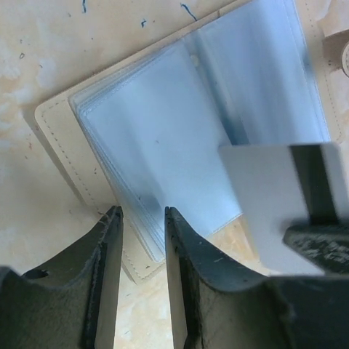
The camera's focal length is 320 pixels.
The grey striped credit card at (280,195) closer than 1 inch to the fingertips? Return a boolean.

false

